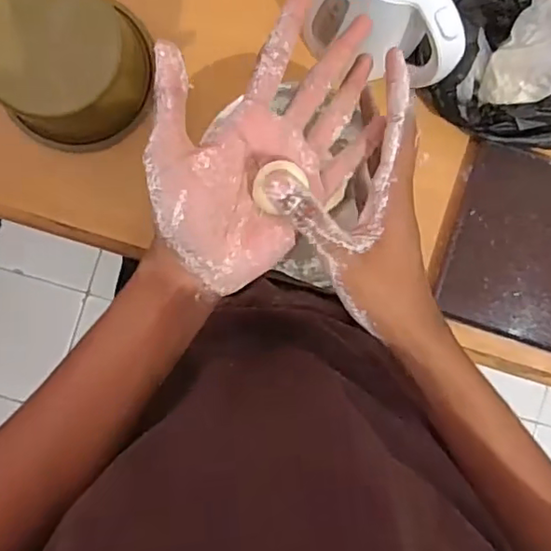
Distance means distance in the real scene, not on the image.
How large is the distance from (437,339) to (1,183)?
2.059 feet

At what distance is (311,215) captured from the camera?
1.082 ft

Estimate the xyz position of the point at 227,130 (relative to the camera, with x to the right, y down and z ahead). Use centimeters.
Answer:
(-2.8, -8.6, 33.5)

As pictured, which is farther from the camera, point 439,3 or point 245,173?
point 439,3

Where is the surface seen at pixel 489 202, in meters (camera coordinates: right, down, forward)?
(0.286, -0.101, 0.768)

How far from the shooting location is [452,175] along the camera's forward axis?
76.1 centimetres

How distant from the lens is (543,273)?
2.594 ft

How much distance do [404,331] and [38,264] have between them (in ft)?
4.35

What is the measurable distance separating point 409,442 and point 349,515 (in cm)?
9.7

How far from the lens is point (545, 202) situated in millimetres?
781

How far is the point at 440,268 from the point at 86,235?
1.526ft

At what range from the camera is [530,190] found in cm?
77.6

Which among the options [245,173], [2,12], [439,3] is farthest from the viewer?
[2,12]

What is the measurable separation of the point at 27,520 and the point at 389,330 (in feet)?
0.76

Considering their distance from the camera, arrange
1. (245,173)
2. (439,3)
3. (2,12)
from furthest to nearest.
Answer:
(2,12), (439,3), (245,173)

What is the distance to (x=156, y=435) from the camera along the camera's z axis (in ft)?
1.14

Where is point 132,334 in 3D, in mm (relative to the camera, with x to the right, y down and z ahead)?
(-86, 33, 363)

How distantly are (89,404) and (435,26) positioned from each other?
44.9 cm

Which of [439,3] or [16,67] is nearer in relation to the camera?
[439,3]

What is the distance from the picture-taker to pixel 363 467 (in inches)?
12.32

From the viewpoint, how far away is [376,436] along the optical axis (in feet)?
1.12

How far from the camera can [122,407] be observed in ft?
1.22
